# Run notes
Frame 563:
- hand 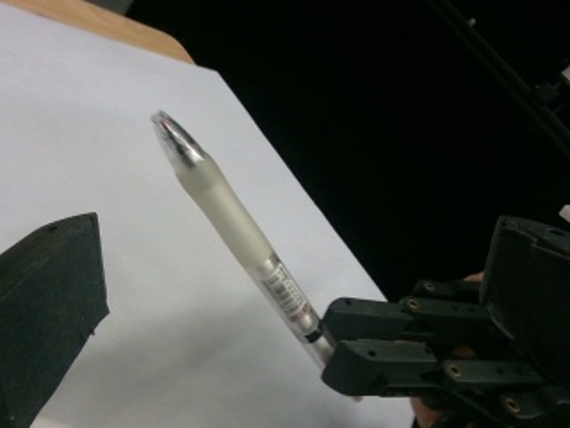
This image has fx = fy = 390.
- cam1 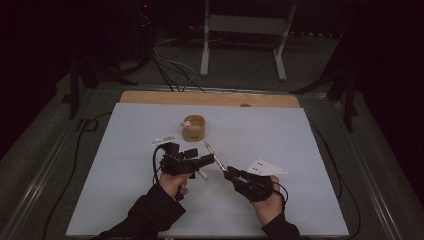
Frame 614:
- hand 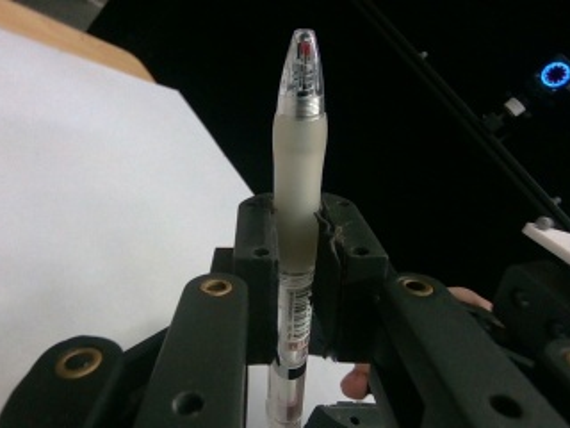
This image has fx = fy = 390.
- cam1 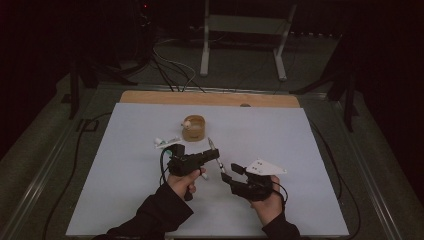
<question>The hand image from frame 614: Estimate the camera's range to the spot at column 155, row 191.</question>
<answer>About 35.0 centimeters</answer>
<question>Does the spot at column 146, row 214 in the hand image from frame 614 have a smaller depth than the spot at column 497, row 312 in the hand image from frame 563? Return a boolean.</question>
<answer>False</answer>
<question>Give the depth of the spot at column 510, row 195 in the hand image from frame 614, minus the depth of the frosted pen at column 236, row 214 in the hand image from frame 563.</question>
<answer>88.5 centimeters</answer>
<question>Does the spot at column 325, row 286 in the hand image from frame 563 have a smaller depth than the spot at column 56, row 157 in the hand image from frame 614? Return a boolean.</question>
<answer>False</answer>
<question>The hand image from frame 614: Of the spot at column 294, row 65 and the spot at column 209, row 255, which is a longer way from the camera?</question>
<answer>The spot at column 209, row 255</answer>
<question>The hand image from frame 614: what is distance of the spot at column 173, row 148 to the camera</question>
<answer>About 43.3 centimeters</answer>
